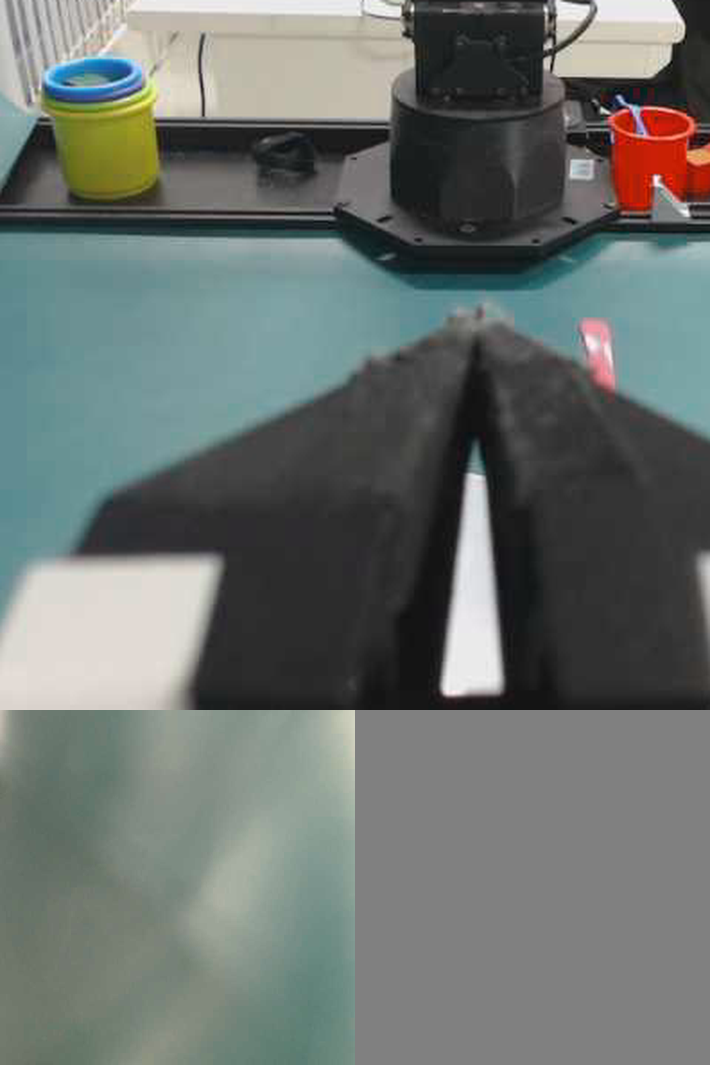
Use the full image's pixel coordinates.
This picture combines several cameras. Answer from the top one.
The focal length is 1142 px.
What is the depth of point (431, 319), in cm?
70.9
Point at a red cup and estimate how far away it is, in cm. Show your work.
Location: (651, 156)
Opposite edges: (612, 159), (685, 159)
Apparent size = 685 - 612 = 73 px
True size: about 5.4 cm
Depth = focal length * true size / apparent size = 1142 * 5.4 / 73 = 84.5 cm
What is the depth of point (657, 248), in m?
0.794
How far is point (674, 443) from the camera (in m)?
0.077
